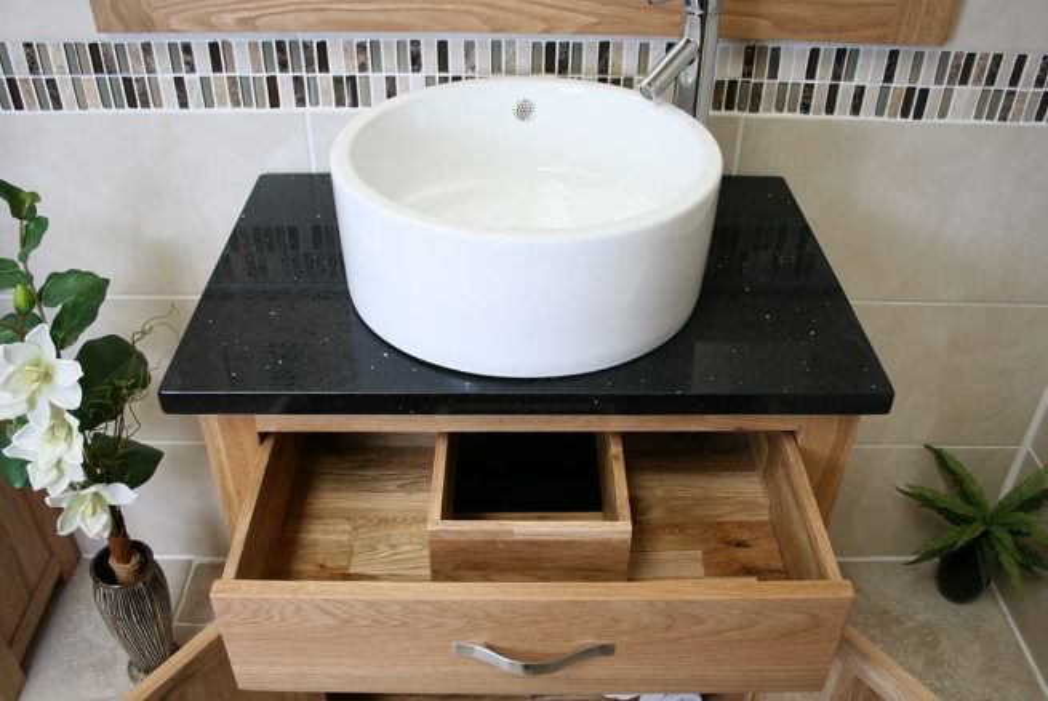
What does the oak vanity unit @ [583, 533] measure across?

72 cm

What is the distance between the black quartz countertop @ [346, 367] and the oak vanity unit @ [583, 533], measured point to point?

33 cm

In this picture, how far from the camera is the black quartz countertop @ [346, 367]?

167 cm

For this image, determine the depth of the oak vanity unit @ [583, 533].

163 cm

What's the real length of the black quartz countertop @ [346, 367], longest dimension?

78 cm

